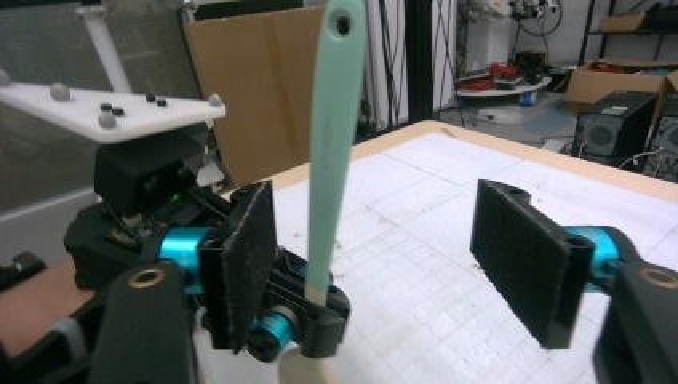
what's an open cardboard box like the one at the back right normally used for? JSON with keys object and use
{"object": "cardboard box", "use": "storing or shipping items"}
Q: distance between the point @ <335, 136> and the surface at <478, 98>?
3052 millimeters
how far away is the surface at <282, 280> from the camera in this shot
166 millimeters
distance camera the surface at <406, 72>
1424 millimeters
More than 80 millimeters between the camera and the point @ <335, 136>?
Yes
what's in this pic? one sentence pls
A view between two black gripper fingers of a utensil with a mint-green handle held upright by another black gripper-like device, over a white-topped table in a cluttered lab.
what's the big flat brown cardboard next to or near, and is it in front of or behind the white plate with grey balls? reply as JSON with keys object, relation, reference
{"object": "brown cardboard", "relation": "behind", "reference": "white plate with grey balls"}
